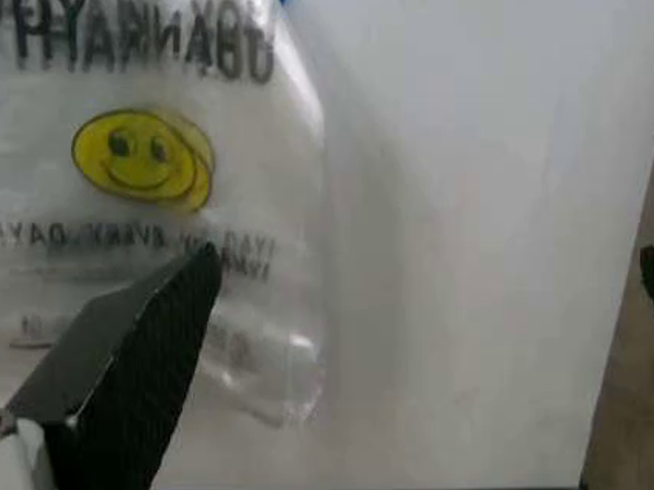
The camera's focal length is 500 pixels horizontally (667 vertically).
Order the smiley bag at x=133, y=155 and pixel x=583, y=401 by distance to the camera: which is closest?
Answer: smiley bag at x=133, y=155
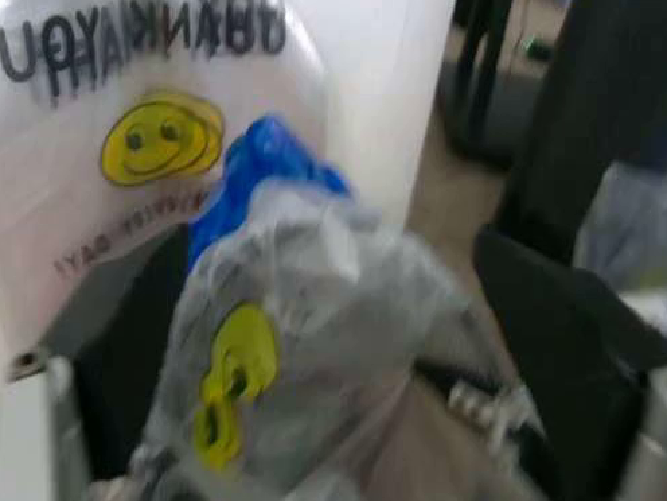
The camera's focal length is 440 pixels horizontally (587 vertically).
Order pixel x=18, y=12 and pixel x=32, y=310 by distance to the camera: which is closest?
Answer: pixel x=18, y=12
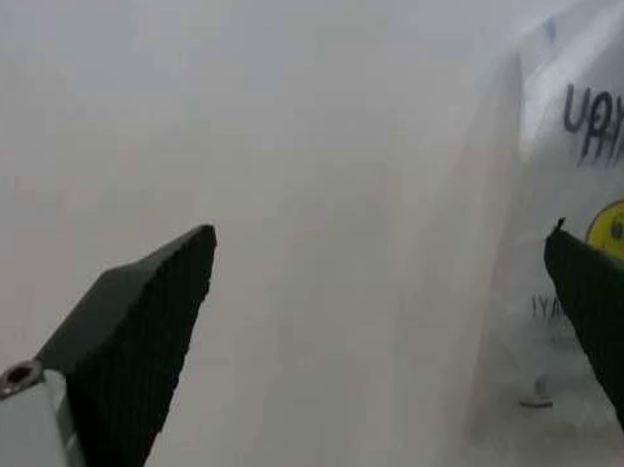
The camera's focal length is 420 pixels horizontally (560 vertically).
Order pixel x=526, y=118 and pixel x=350, y=302 by distance to the camera: which is closest?
Answer: pixel x=526, y=118
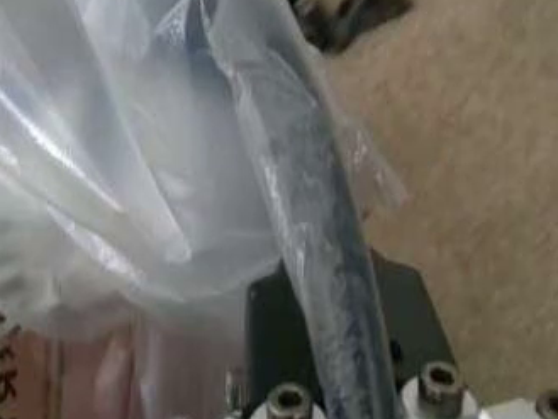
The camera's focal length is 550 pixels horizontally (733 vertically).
Order pixel x=351, y=16 and pixel x=499, y=162 by distance to the camera: which is closest?
Answer: pixel x=499, y=162
